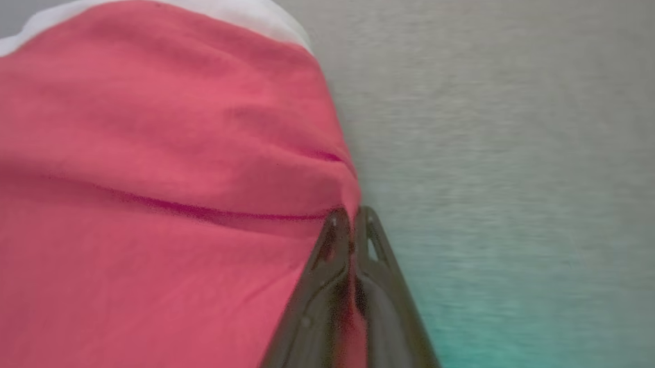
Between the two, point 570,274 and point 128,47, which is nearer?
point 570,274

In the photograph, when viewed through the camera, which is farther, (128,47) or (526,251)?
(128,47)

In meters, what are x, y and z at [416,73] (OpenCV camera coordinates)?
(0.041, -0.052, 0.157)

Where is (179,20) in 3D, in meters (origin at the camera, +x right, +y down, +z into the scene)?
(-0.067, -0.074, 0.158)

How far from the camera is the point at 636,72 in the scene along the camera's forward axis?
146 millimetres

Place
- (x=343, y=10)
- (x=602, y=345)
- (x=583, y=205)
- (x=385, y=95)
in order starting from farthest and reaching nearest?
(x=343, y=10), (x=385, y=95), (x=583, y=205), (x=602, y=345)

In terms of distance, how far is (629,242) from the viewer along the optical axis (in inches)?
4.31

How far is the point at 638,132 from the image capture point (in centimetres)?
13.0

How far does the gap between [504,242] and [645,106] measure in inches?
3.74

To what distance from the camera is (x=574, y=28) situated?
16.4cm

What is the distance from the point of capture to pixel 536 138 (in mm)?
133

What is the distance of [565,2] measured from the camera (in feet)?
0.58

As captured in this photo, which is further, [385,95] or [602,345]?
[385,95]

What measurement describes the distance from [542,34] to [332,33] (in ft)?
0.35

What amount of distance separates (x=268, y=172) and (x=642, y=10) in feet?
0.70

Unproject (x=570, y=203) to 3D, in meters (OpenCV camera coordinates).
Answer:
(0.089, 0.007, 0.118)

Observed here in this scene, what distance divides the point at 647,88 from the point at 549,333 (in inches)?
4.82

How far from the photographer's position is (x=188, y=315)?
10.5 cm

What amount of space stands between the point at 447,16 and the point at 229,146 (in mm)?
135

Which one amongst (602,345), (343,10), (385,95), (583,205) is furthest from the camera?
(343,10)

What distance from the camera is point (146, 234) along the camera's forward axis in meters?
0.12

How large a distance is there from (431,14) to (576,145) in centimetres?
10.0

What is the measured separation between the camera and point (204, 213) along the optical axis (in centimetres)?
13.0
